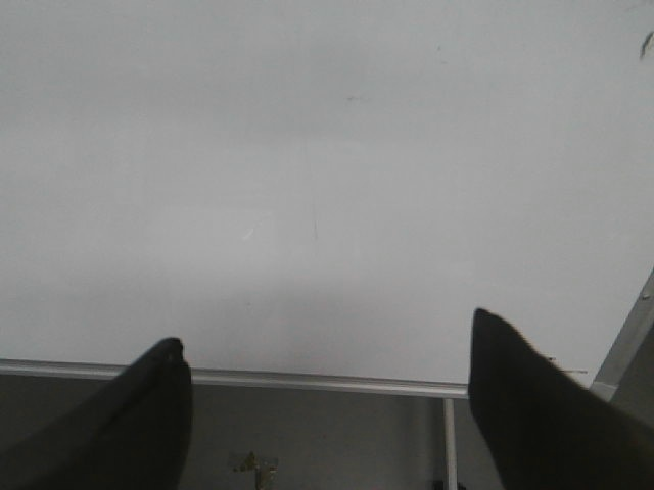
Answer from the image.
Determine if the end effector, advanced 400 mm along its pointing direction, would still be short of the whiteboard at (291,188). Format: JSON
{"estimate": false}
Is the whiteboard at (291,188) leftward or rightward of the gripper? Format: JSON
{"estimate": "left"}
